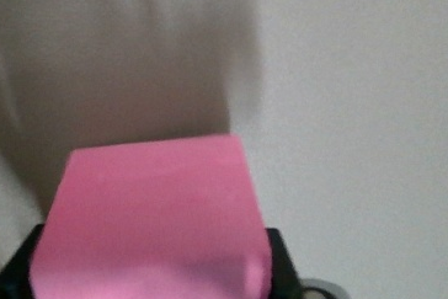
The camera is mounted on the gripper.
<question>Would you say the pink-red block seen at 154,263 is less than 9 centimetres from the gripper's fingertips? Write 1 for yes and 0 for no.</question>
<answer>1</answer>
